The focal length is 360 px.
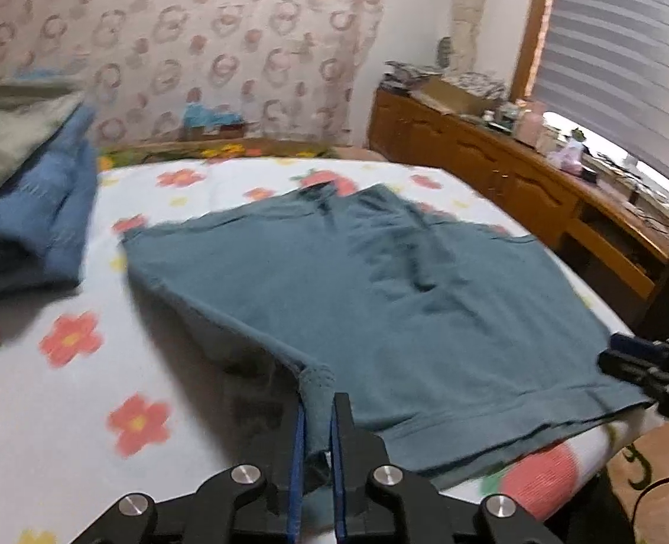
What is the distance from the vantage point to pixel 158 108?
5.585ft

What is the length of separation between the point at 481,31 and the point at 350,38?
0.799m

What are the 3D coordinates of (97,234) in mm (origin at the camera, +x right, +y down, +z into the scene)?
(-204, -39, 271)

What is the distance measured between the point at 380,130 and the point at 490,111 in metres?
0.706

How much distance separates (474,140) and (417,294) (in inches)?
62.48

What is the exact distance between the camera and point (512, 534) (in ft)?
0.164

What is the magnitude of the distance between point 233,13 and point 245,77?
39.9 cm

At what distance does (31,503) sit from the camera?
0.095 metres

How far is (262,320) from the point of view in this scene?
21.4cm

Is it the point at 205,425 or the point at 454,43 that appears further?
the point at 454,43

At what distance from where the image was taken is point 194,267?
24.6cm

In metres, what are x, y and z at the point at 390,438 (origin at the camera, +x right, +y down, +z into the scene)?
(0.029, 0.082, 0.168)

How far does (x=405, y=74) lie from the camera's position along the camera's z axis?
1.936 meters

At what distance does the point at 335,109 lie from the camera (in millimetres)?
2104

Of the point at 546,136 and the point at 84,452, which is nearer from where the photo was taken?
the point at 84,452

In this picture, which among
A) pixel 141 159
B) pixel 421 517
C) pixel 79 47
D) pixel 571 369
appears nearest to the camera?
pixel 421 517

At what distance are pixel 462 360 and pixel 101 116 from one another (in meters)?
2.113

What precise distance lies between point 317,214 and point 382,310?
13.6 cm

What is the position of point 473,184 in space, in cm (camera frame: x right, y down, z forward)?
(66.0, -43.0, 162.8)

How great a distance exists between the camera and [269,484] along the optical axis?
68 mm

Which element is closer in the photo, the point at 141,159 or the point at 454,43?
the point at 141,159

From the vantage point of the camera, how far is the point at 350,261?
28.7cm

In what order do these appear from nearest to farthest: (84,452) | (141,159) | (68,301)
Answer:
(84,452) < (68,301) < (141,159)
